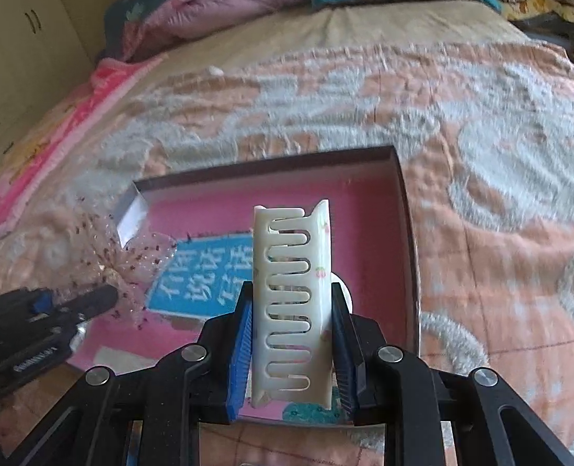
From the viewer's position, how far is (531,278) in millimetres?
179

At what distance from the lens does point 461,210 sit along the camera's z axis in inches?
9.47

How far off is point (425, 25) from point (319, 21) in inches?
13.04

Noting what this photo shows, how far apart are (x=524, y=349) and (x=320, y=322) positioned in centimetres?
15.7

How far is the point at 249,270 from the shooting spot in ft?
0.846

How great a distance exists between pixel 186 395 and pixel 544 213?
28.8cm

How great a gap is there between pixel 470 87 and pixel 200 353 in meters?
0.467

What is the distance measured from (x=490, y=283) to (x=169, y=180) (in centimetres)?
33.0

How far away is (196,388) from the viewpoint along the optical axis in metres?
0.070

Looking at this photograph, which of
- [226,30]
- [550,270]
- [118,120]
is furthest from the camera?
[226,30]

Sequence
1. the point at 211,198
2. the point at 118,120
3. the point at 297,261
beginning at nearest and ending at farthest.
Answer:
the point at 297,261, the point at 211,198, the point at 118,120

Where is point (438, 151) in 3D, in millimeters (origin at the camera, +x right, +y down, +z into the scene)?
(155, -82, 296)

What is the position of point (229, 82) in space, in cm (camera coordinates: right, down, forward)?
(-10.8, -28.0, 54.6)

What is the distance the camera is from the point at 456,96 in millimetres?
358

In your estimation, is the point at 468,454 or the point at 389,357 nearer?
the point at 468,454

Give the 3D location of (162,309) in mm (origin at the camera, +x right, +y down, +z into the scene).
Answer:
(-107, 67, 258)

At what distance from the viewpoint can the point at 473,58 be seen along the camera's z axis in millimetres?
413

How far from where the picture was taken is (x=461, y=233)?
0.735ft

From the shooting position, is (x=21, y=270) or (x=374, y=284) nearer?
(x=374, y=284)

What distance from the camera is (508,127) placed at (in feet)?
0.961

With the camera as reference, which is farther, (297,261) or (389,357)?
(297,261)

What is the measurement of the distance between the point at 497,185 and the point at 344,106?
233 millimetres

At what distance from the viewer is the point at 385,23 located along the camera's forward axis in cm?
64.1
